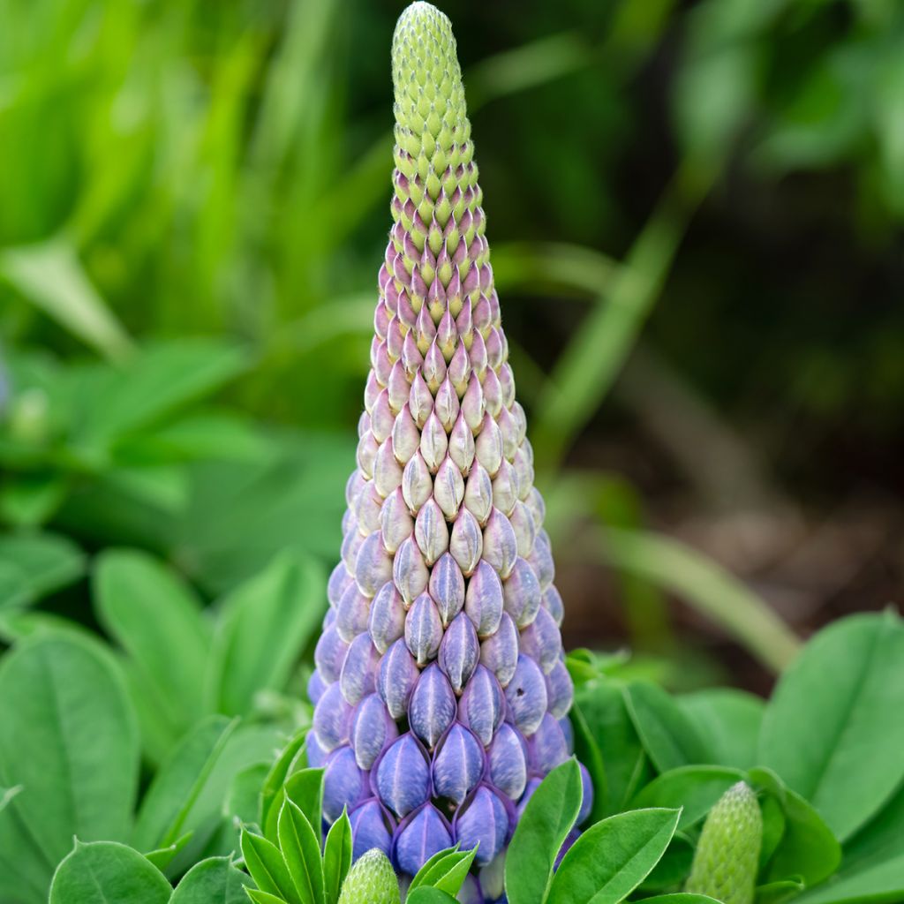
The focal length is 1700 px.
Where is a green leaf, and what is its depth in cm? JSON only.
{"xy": [155, 629], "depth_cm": 37.7}
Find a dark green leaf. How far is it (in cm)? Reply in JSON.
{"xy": [663, 727], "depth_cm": 30.8}
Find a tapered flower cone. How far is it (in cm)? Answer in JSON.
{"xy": [441, 522], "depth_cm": 27.2}
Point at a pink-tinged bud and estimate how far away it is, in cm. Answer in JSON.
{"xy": [403, 776], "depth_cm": 27.3}
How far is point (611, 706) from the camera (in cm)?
31.1
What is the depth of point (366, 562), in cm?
27.4
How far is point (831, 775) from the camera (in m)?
0.311
